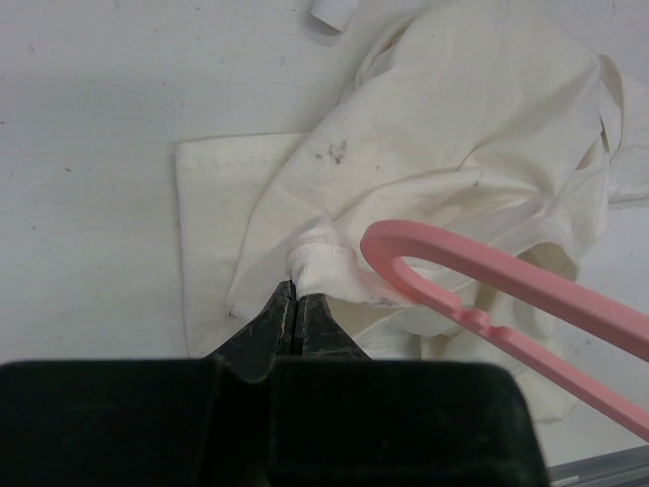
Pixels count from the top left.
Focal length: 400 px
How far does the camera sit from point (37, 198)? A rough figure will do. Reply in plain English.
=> Around 10 inches.
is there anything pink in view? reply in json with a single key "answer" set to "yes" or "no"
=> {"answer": "yes"}
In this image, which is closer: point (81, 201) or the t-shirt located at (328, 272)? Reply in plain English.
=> The t-shirt located at (328, 272) is nearer the lens.
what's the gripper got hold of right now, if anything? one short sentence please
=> it's pinching the edge of a piece of white fabric.
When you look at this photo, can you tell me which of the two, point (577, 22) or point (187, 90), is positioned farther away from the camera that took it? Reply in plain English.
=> Point (577, 22) is the more distant one.
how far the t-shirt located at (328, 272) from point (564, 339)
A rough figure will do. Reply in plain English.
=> Roughly 13 inches in a straight line.
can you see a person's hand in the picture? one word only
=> no
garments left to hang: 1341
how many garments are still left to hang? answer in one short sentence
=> there are 1341 garments left to hang.
